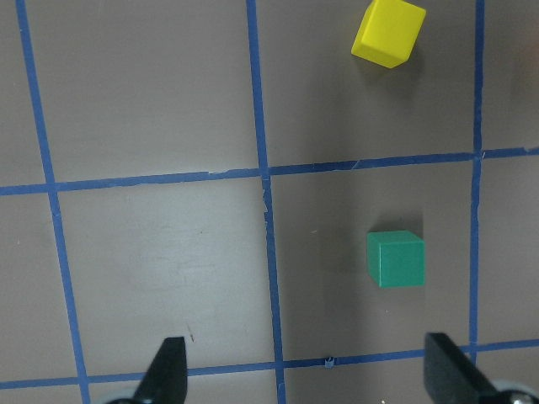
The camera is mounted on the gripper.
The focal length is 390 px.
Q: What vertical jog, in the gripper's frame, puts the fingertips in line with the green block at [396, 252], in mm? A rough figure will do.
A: 23 down
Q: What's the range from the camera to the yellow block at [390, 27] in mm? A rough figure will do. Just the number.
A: 372
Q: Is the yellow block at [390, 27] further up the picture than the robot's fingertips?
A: yes
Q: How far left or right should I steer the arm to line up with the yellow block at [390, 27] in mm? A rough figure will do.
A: 99 to the right
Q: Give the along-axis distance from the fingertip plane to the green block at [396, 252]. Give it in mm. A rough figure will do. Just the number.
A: 250
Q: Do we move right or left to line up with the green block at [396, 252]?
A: right
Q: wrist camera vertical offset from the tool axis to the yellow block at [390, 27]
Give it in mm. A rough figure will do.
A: 200 up
